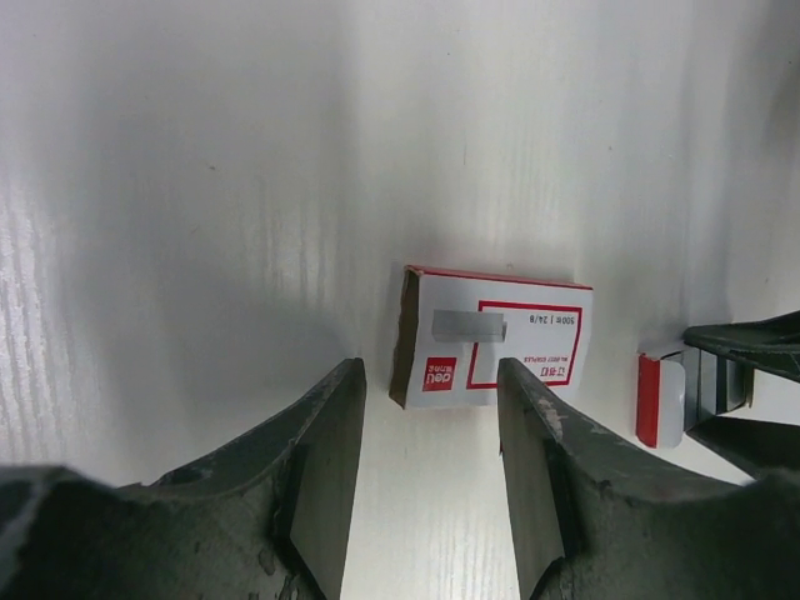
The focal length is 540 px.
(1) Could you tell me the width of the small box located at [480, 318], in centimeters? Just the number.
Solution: 4.1
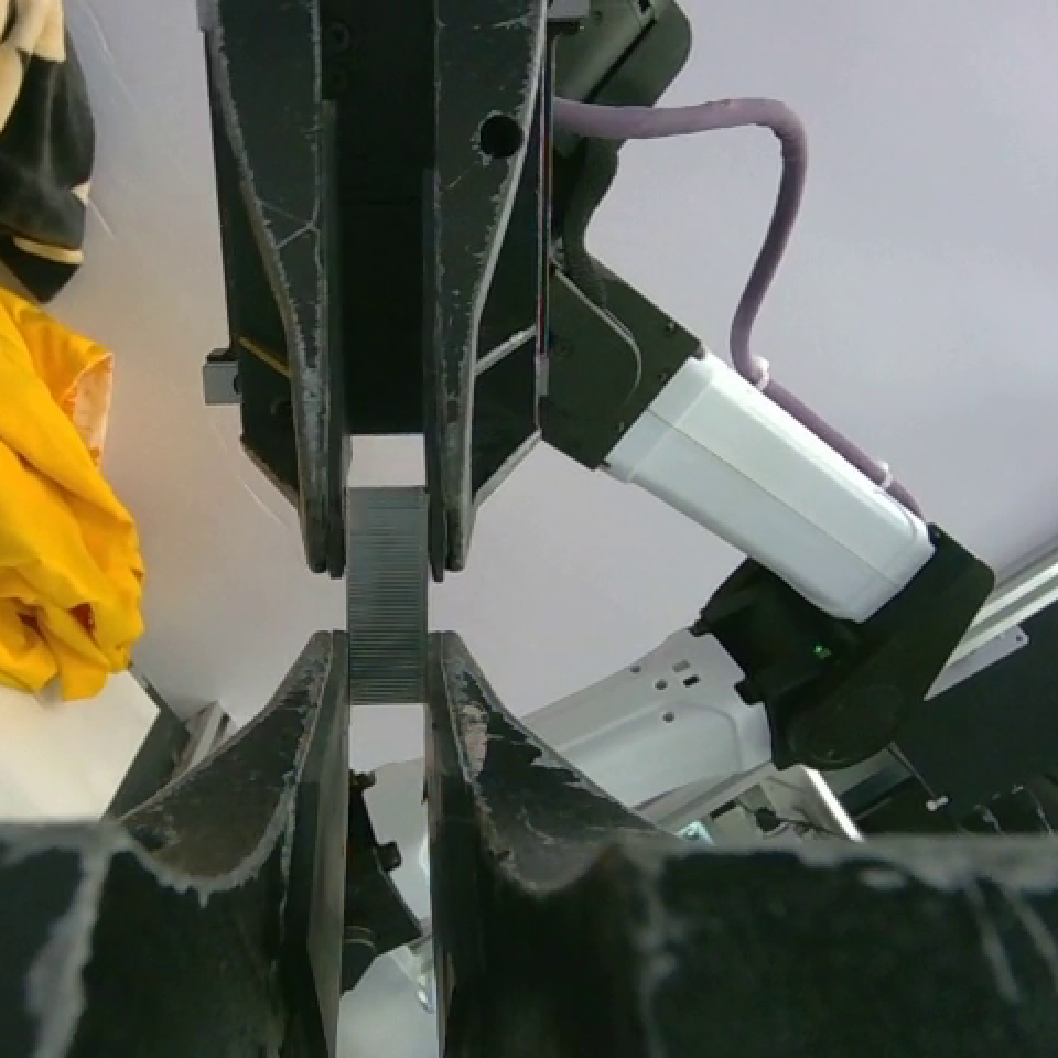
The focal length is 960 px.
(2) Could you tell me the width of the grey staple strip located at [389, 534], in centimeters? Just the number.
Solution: 1.2
